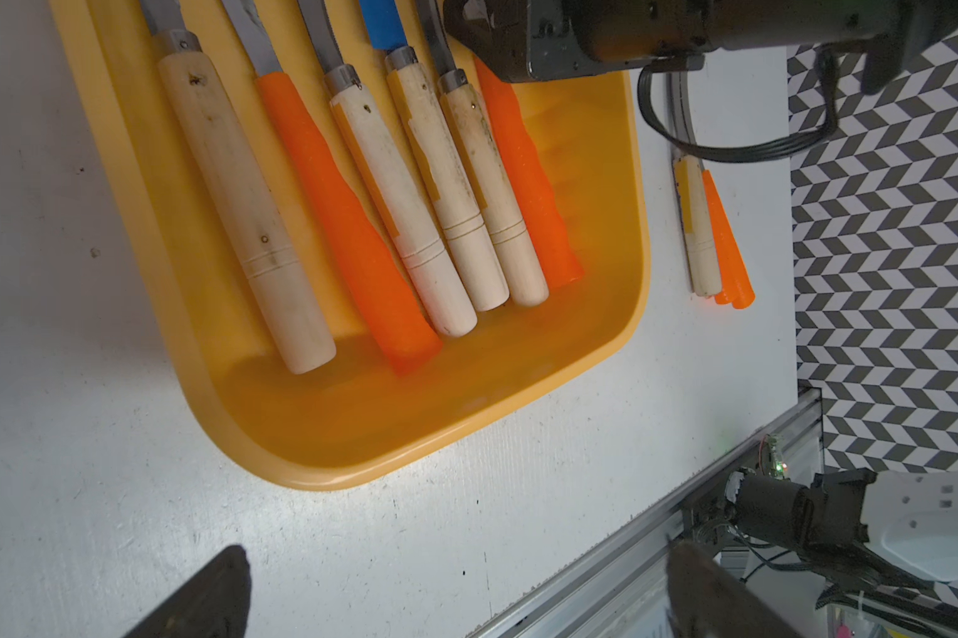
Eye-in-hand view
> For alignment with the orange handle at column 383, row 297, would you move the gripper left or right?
Pretty sure it's left.
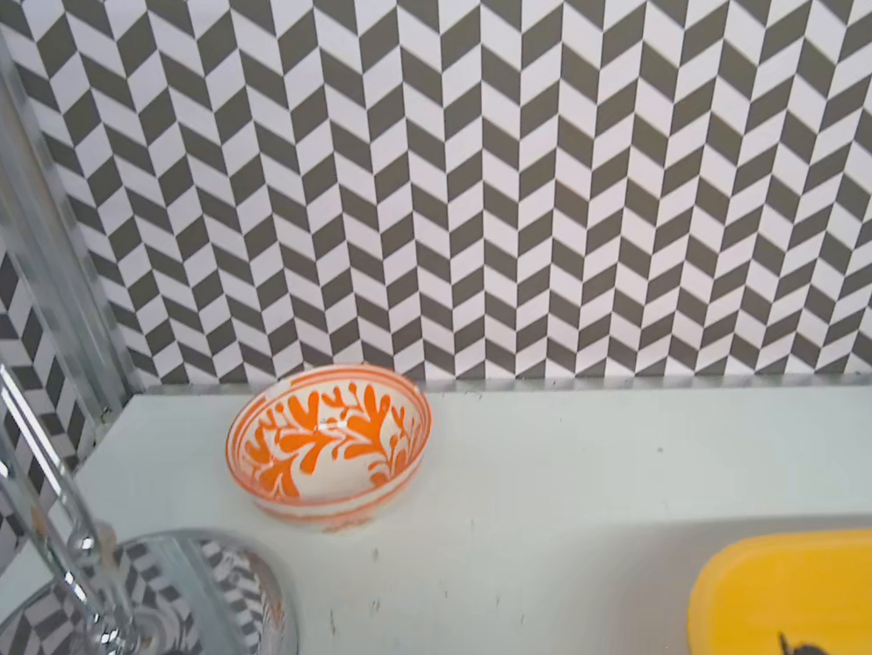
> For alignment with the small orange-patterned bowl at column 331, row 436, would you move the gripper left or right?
Pretty sure it's left.
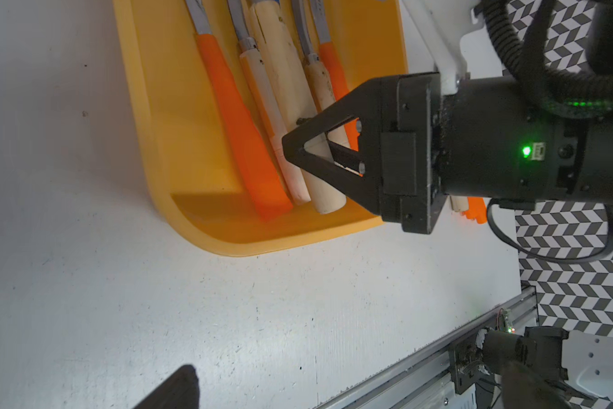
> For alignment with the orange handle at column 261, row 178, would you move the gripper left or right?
Pretty sure it's left.
